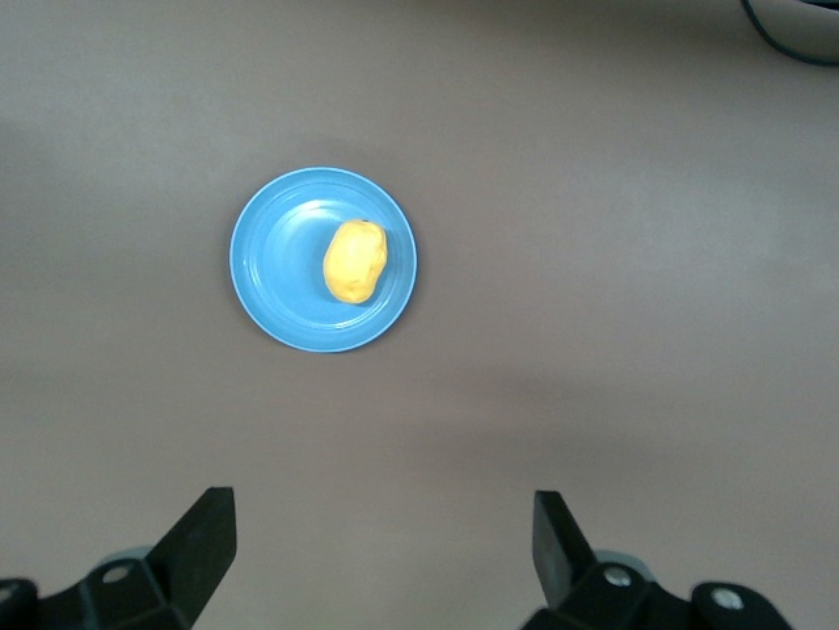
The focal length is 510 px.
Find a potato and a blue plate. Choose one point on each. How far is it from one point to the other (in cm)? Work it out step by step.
Potato: at (357, 255), depth: about 51.9 cm
Blue plate: at (286, 226), depth: about 55.1 cm
Difference across the image: about 8.9 cm
Depth difference = 55.1 - 51.9 = 3.2 cm
Total distance = sqrt(difference across the image^2 + depth difference^2) = sqrt(8.9^2 + 3.2^2) = 9.5 cm
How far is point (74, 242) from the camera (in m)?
0.539
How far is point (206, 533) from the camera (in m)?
0.129
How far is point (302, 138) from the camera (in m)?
0.548
